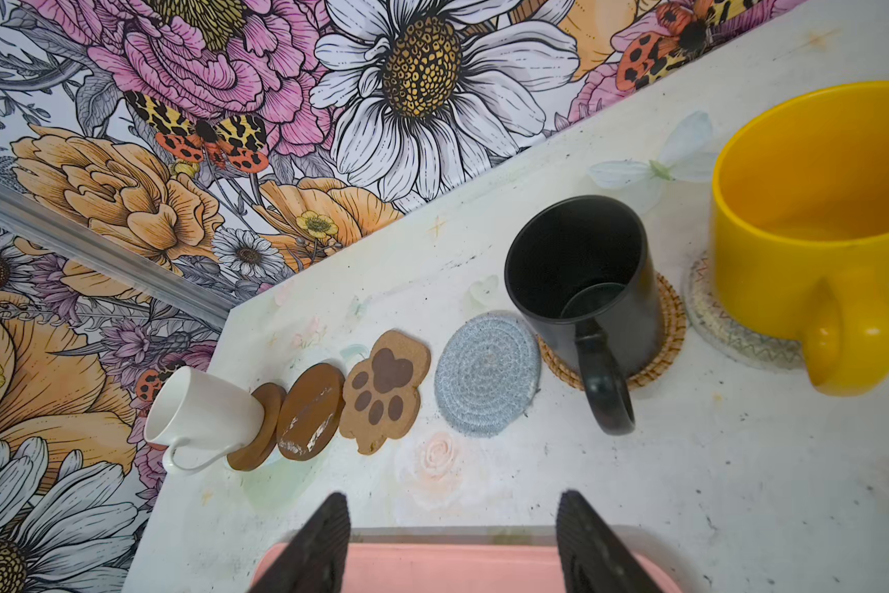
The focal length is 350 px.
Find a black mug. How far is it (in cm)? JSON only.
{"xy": [580, 279], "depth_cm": 26.5}
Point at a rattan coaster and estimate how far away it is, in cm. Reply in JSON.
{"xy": [676, 322], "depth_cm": 24.4}
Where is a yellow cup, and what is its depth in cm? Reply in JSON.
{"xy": [834, 178], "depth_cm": 18.1}
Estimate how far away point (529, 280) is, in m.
0.235
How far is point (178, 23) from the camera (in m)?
0.352
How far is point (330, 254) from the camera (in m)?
0.635
